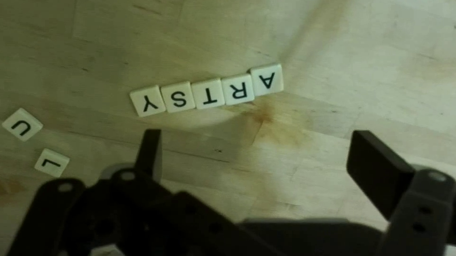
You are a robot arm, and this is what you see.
Prompt: Does the tile at (22, 124) have a width larger than 0.29 in?
[A] No
[B] Yes
Response: B

